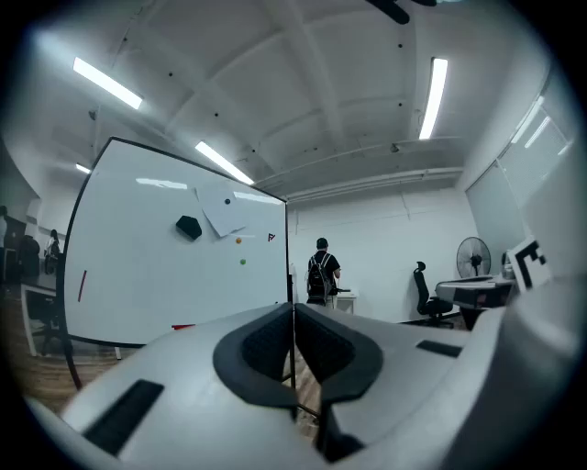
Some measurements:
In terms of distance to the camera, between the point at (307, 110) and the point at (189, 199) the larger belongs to the point at (307, 110).
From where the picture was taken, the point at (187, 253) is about 0.54 m away.
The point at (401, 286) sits 2.18 m from the camera.
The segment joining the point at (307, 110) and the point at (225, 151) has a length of 2.08 m.
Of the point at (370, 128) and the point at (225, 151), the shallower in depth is the point at (370, 128).
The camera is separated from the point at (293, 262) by 3.44 m.
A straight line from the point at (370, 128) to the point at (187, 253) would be 3.63 m long.
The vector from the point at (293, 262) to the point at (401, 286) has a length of 2.45 m.
